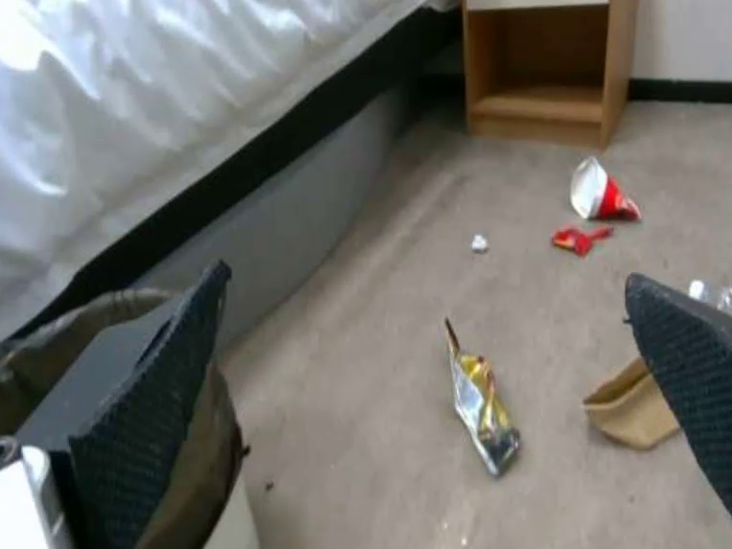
Which one is closer up, the trash can @ column 218, row 506 or the point at column 482, row 463? Use a full sentence. -> Between the trash can @ column 218, row 506 and the point at column 482, row 463, the one closer to the camera is the trash can @ column 218, row 506.
How far does the point at column 17, row 464 sit from the trash can @ column 218, row 506? (Unit: cm) Use a full sentence. -> The 3D distance between the trash can @ column 218, row 506 and the point at column 17, row 464 comes to 42.0 cm.
Tell me the distance from the viewpoint to the point at column 556, row 351. (Unit: cm) Use a full sentence. -> In camera coordinates, the point at column 556, row 351 has a depth of 72.8 cm.
Which one is deeper in the image, the point at column 687, row 97 or the point at column 10, row 421? Use a full sentence. -> Between the point at column 687, row 97 and the point at column 10, row 421, the one that lies farther from the camera is the point at column 687, row 97.
closest to cam between the point at column 147, row 441 and the point at column 244, row 186? Use a full sentence. -> Looking at the point at column 147, row 441 and the point at column 244, row 186, what sits nearer the lens is the point at column 147, row 441.
Find the real distance, not the image one, between the point at column 556, row 351 and the point at column 244, row 186. (Unit: cm) Use a full sentence. -> The segment joining the point at column 556, row 351 and the point at column 244, row 186 has a length of 57.5 cm.
Could you estimate how far the point at column 17, row 464 is from the camera? (Unit: cm) Use a full sentence. -> The camera sees the point at column 17, row 464 at a depth of 6.9 cm.
